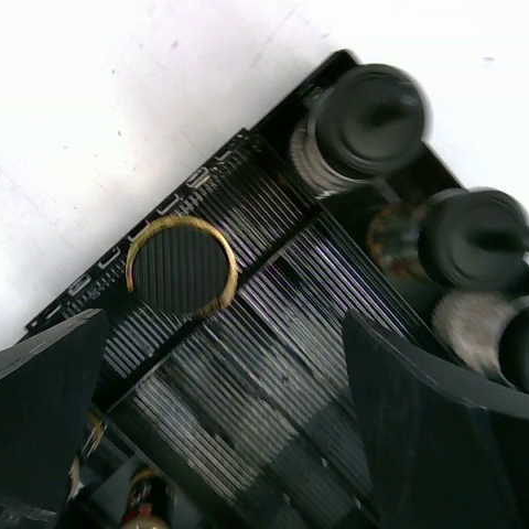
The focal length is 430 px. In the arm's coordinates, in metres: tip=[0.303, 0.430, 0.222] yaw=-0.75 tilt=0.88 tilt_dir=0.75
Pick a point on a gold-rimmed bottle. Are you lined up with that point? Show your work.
Gold-rimmed bottle: pixel (181, 266)
Going straight down, the gripper lands at: (214, 290)
Error right in the image ≈ -0.016 m
Error up in the image ≈ 0.018 m
Image right, in the arm's axes = (cos(yaw), sin(yaw)) = (cos(-0.75), sin(-0.75)) = (0.732, -0.682)
Image up, in the arm's axes = (-sin(yaw), cos(yaw)) = (0.682, 0.732)
Move = error right * image right + error up * image up = -0.016 * (0.732, -0.682) + 0.018 * (0.682, 0.732) = (0.001, 0.024) m
New position = tip + move = (0.303, 0.430) + (0.001, 0.024) = (0.304, 0.454) m
Length of the move = sqrt(0.001^2 + 0.024^2) = 0.024 m
Lined up (within 0.02 m)? 0.024 >= 0.02, so no
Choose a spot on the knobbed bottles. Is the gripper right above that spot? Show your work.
Knobbed bottles: pixel (374, 110)
Going straight down, the gripper lands at: (214, 290)
Error right in the image ≈ 0.085 m
Error up in the image ≈ 0.104 m
Image right, in the arm's axes = (cos(yaw), sin(yaw)) = (cos(-0.75), sin(-0.75)) = (0.732, -0.682)
Image up, in the arm's axes = (-sin(yaw), cos(yaw)) = (0.682, 0.732)
Move = error right * image right + error up * image up = 0.085 * (0.732, -0.682) + 0.104 * (0.682, 0.732) = (0.133, 0.018) m
New position = tip + move = (0.303, 0.430) + (0.133, 0.018) = (0.436, 0.448) m
Length of the move = sqrt(0.133^2 + 0.018^2) = 0.134 m
Lined up (within 0.02 m)? 0.134 >= 0.02, so no
